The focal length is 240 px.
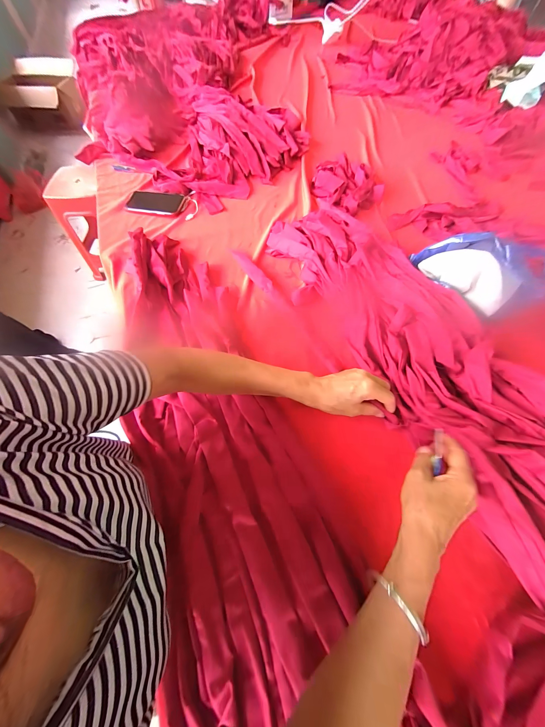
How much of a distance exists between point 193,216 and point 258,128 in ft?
1.566

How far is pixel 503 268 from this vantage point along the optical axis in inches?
16.76

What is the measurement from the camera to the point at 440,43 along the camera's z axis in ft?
3.520

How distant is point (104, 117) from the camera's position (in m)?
0.829

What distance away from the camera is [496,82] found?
1.002 m

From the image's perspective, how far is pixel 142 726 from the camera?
201 millimetres

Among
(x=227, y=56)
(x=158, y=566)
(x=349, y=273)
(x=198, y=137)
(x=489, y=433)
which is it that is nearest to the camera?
(x=158, y=566)

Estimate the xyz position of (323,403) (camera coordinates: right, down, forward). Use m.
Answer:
(0.074, 0.057, 0.347)

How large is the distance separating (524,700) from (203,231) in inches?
35.28

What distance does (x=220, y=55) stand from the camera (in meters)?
1.266

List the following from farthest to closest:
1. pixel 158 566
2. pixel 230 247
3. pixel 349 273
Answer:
pixel 230 247 > pixel 349 273 > pixel 158 566

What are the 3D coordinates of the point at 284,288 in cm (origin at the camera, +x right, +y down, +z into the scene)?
(2.6, -16.2, 52.4)

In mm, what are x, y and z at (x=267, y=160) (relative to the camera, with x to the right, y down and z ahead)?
(-15, -617, 731)

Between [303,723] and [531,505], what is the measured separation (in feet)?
1.114

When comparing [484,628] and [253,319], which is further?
[253,319]

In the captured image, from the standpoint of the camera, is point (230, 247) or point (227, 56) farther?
point (227, 56)

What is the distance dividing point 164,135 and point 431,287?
1.002 meters

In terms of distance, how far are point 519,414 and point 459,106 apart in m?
1.348

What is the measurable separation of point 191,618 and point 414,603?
0.799 ft

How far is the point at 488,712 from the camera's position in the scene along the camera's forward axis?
9.27 inches

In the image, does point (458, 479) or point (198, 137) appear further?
point (198, 137)

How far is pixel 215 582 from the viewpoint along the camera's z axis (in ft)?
0.972

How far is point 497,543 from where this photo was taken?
300 millimetres
